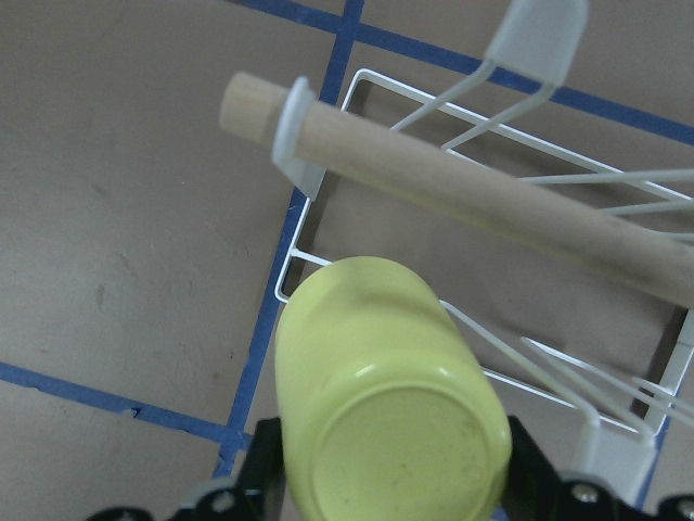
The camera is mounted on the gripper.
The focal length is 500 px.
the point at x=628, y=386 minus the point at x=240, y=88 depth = 181 mm.
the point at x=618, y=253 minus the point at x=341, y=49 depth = -167 mm.
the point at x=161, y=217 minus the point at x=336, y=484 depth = 154 mm.
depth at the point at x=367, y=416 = 124 mm.
